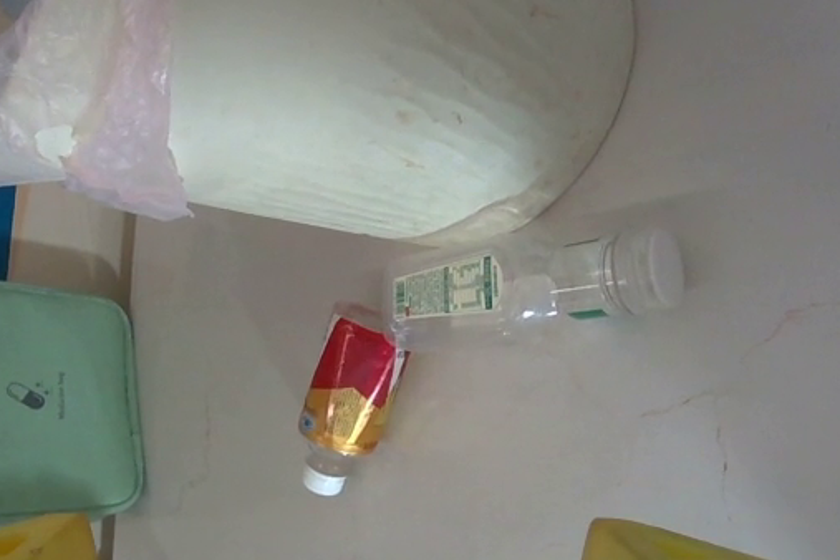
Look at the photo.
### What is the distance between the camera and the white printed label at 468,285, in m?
0.355

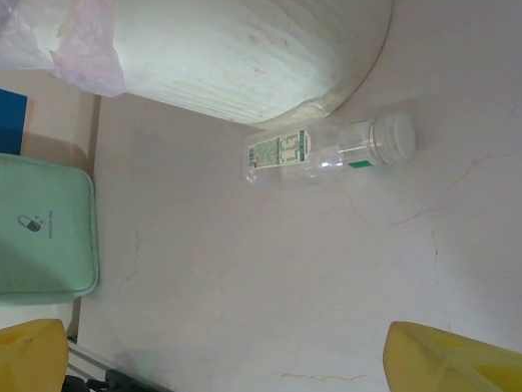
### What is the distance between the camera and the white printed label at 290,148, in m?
0.365

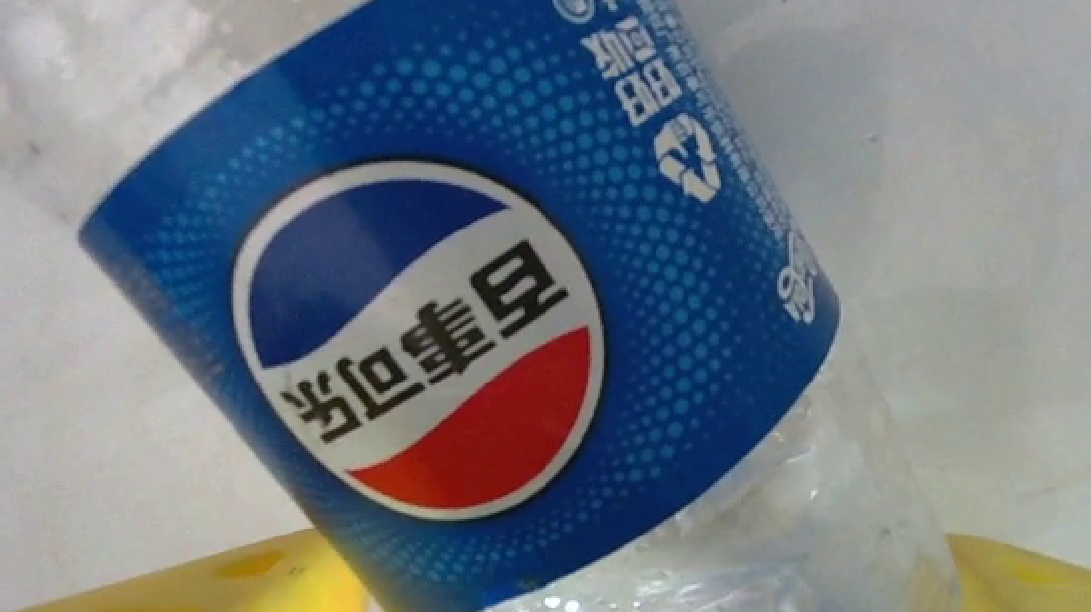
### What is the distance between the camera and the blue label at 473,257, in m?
0.062

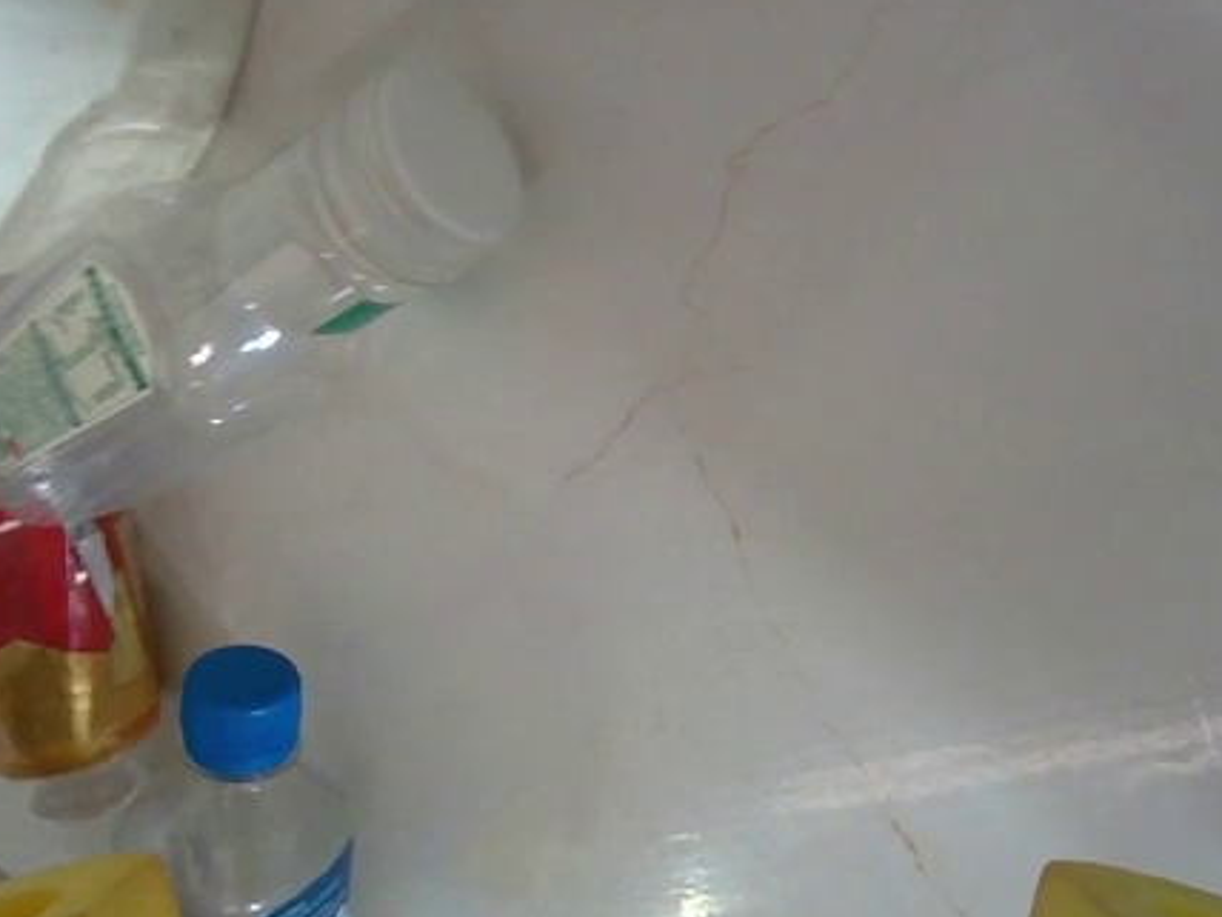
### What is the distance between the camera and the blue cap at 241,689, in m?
0.288

